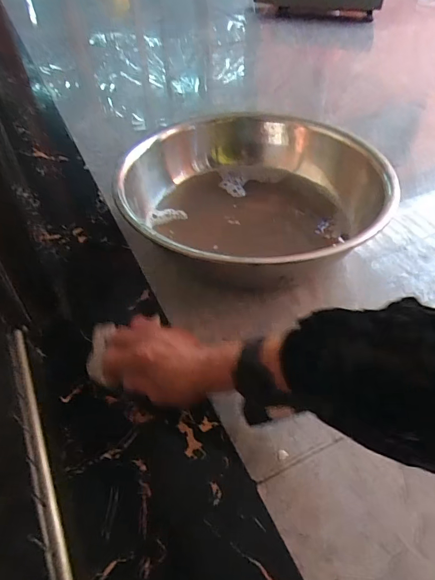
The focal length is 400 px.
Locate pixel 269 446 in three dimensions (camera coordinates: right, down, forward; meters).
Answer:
(0.053, 0.160, 0.408)

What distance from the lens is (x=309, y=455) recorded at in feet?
1.314

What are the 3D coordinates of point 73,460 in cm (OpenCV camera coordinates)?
(-14.5, 17.2, 40.3)

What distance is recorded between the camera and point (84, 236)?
644 millimetres

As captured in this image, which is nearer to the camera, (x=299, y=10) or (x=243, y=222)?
(x=243, y=222)

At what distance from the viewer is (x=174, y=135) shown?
66.1 centimetres

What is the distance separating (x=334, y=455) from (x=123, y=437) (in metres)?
0.216

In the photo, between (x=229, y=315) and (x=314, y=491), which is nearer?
(x=314, y=491)

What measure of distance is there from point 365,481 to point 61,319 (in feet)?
1.303

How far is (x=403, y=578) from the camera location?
33.2 centimetres

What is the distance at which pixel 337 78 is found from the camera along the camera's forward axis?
1.165 m

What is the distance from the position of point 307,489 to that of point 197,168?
0.501 m

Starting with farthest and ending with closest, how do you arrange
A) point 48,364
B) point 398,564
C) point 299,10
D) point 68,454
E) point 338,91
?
1. point 299,10
2. point 338,91
3. point 48,364
4. point 68,454
5. point 398,564

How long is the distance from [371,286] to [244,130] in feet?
1.103

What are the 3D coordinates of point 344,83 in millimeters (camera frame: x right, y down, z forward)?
(340, -554, 1073)

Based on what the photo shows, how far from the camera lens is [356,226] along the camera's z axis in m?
0.606

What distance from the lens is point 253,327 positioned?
506 millimetres

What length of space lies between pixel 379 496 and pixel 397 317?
191 mm

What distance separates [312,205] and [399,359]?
17.35 inches

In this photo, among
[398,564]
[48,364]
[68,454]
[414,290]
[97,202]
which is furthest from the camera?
[97,202]

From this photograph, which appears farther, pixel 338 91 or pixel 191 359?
pixel 338 91

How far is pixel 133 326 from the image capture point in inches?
17.59

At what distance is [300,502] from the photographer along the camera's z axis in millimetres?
373
